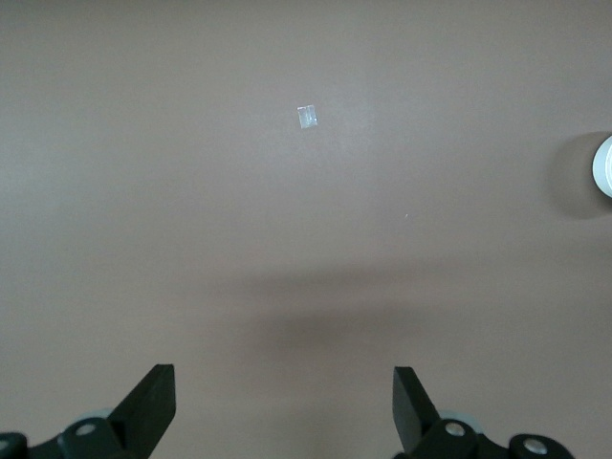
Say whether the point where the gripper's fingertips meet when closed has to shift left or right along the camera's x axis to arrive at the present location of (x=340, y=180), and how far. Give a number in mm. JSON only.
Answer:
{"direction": "right", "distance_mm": 57}

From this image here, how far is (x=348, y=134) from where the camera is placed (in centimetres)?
53.6

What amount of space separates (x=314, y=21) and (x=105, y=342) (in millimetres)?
596

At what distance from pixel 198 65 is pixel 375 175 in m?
0.30

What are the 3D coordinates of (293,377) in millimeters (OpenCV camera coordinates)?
(-25, 230, 592)

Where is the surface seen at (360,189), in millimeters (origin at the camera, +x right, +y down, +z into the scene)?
(75, -64, 546)

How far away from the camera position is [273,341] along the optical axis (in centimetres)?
58.6

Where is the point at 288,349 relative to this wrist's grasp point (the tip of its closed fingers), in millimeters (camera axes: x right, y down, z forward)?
(-22, 121, 422)

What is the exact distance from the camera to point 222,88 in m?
0.54

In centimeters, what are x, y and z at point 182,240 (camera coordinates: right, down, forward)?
(-19.7, 1.1, 57.5)

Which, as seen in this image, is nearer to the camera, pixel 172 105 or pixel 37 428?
pixel 172 105

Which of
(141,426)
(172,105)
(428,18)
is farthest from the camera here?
(172,105)

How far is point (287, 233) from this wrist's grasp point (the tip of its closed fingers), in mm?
403

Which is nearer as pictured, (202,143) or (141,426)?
(141,426)

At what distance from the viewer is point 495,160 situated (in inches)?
20.74

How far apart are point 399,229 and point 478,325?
0.627ft

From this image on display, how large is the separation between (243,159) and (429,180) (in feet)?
0.90

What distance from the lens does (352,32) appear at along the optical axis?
1.698ft

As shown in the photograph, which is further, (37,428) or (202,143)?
(37,428)

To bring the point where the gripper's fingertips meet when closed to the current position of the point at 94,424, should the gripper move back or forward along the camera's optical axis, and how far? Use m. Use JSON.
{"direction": "back", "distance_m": 0.059}

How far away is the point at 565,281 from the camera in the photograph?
54.2 cm

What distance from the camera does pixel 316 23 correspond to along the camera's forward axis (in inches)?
20.44

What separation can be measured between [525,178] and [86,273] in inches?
27.05

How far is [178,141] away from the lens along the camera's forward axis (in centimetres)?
55.5

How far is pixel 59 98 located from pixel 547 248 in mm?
763

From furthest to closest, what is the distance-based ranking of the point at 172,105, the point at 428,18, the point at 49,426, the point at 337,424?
1. the point at 49,426
2. the point at 337,424
3. the point at 172,105
4. the point at 428,18

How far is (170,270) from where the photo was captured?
1.910 ft
